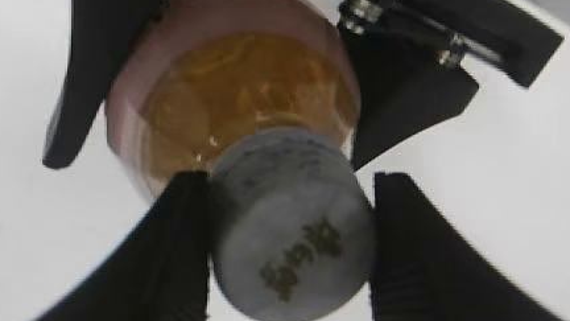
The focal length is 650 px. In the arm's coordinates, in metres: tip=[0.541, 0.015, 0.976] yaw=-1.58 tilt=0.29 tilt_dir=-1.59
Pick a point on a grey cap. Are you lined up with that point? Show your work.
Grey cap: pixel (294, 247)
Spot straight below the gripper: (293, 224)
Offset right in the image: about -0.005 m
Offset up in the image: about 0.008 m, after correcting for the viewing angle (in raw pixels, the point is below the landing spot)
Image right, in the arm's axes = (cos(yaw), sin(yaw)) = (cos(-1.58), sin(-1.58)) = (-0.009, -1.000)
Image up, in the arm's axes = (-sin(yaw), cos(yaw)) = (1.000, -0.009)
Move = offset right * image right + offset up * image up = -0.005 * (-0.009, -1.000) + 0.008 * (1.000, -0.009) = (0.008, 0.005) m
Target = tip + move = (0.541, 0.015) + (0.008, 0.005) = (0.549, 0.020) m
Length of the move = sqrt(0.008^2 + 0.005^2) = 0.009 m
Lined up (within 0.02 m)? 0.009 < 0.02, so yes
